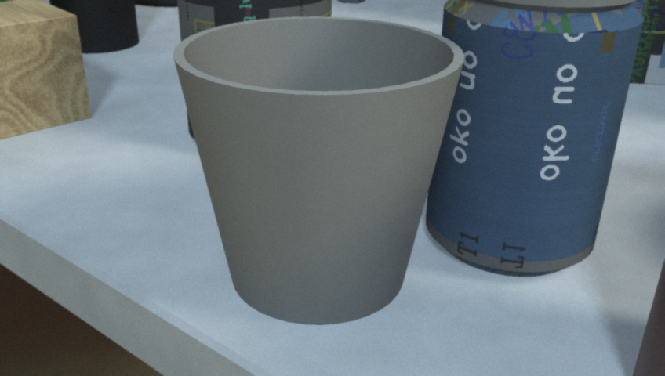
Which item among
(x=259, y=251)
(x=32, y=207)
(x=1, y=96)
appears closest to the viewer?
(x=259, y=251)

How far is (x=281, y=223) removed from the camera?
7.71 inches

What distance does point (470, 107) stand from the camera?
222 millimetres

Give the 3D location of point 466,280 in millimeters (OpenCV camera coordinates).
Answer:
(47, 33, 242)

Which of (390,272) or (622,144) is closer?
(390,272)

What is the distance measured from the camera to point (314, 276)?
0.676 ft

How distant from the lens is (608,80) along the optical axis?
210 mm

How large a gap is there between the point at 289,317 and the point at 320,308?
11mm

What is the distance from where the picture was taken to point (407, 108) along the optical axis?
0.592 feet

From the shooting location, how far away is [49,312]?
1245 millimetres

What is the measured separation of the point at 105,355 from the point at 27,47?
0.90 metres

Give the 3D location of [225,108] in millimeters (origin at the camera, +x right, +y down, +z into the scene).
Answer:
(-28, -21, 181)

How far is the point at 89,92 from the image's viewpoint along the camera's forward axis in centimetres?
42.0

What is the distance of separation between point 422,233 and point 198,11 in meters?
0.14

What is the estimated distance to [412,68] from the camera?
0.23m

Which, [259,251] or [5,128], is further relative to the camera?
[5,128]

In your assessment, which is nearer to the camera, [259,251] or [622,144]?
[259,251]

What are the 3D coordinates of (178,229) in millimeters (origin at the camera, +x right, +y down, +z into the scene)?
(-61, 16, 272)

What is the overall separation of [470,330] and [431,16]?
1.488 ft

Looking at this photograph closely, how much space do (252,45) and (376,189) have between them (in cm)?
8.1

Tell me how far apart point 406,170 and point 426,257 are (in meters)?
0.07

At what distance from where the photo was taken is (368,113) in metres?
0.18

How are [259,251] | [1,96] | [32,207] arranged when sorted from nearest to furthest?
[259,251] → [32,207] → [1,96]
